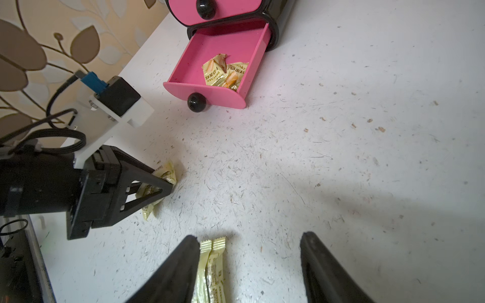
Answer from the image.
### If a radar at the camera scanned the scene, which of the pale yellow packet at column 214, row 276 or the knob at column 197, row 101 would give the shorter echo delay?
the pale yellow packet

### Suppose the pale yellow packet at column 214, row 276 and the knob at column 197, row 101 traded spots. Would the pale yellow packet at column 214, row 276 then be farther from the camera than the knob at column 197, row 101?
yes

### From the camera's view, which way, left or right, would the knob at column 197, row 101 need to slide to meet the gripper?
right

